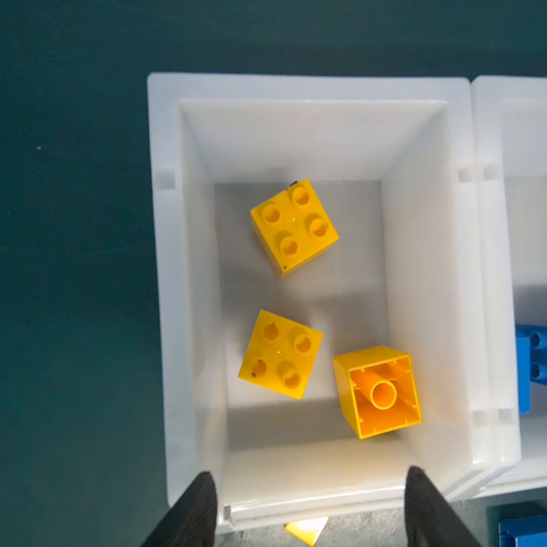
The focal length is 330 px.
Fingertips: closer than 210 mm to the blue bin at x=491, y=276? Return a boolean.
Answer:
True
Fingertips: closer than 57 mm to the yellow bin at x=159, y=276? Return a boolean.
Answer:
False
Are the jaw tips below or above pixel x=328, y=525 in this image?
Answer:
Above
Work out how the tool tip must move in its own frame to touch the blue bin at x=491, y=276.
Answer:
72 mm to the right, then 33 mm up, then 54 mm forward
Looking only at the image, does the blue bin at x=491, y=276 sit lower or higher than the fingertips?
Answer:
Higher
